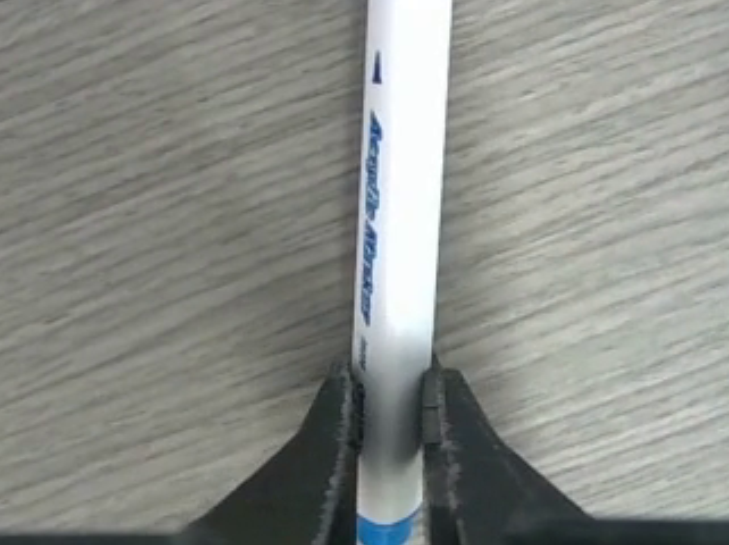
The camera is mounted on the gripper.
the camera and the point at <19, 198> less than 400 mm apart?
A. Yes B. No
A.
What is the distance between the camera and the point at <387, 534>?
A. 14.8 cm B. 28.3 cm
A.
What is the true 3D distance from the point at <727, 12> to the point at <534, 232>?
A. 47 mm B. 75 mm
A.
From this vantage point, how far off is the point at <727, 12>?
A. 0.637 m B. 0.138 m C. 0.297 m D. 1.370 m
B.
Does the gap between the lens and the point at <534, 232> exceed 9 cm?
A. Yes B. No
A.
